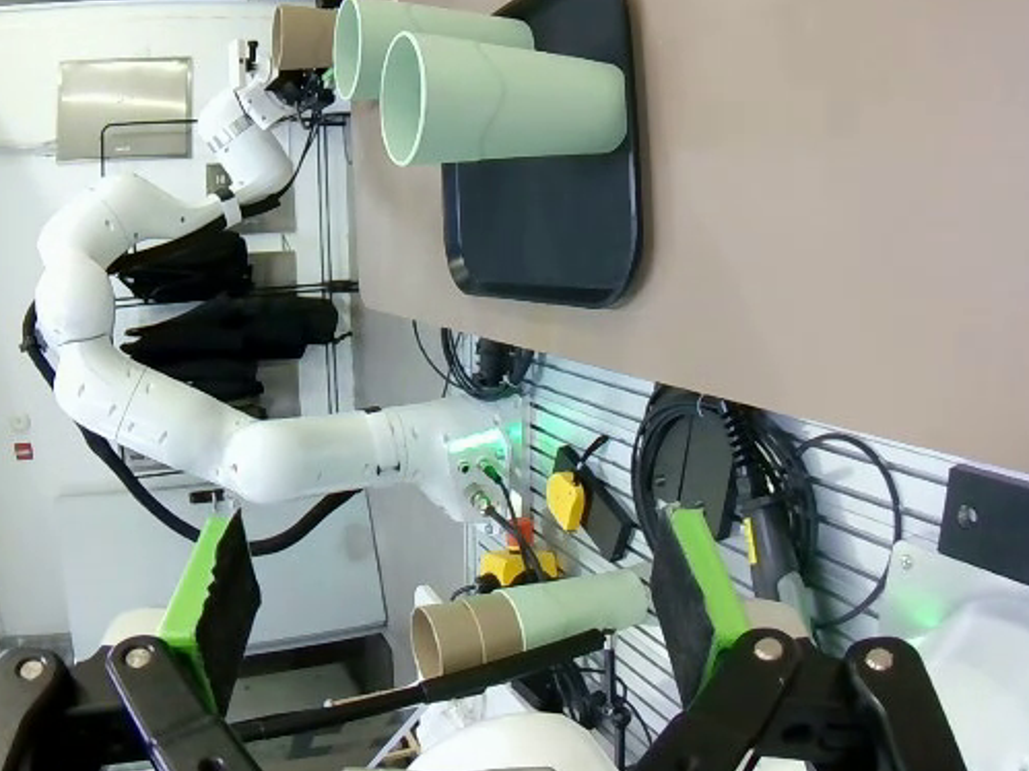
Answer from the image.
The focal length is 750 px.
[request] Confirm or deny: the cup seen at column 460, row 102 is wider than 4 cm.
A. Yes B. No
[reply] A. Yes
